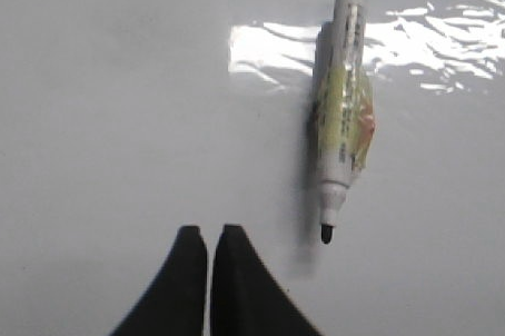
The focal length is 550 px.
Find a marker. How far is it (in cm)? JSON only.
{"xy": [342, 91], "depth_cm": 25.4}
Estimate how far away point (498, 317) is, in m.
0.25
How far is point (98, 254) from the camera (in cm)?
24.8
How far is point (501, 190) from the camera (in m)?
0.27
